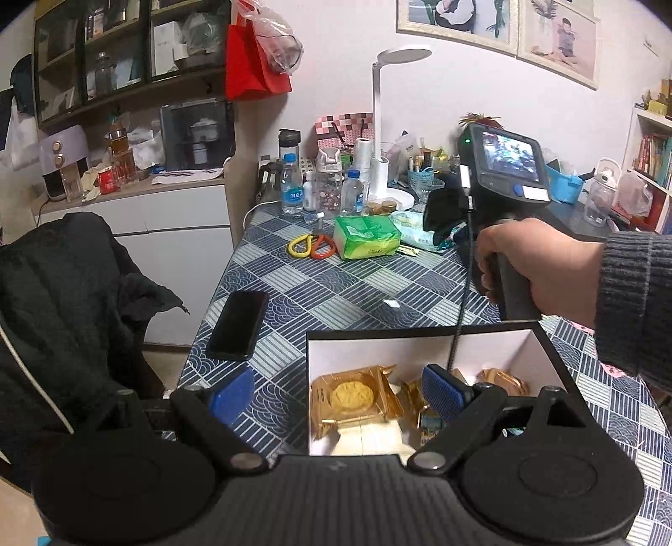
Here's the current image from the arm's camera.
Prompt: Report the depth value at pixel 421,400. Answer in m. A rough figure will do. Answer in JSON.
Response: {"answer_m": 0.36}

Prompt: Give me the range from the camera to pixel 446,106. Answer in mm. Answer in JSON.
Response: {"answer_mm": 1033}

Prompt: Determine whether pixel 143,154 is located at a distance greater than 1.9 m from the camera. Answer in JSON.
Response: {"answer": false}

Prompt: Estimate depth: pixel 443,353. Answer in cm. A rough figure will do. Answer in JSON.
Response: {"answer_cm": 39}

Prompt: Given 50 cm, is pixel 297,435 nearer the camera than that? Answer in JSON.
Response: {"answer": true}

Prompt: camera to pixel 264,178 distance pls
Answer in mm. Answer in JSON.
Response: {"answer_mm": 955}

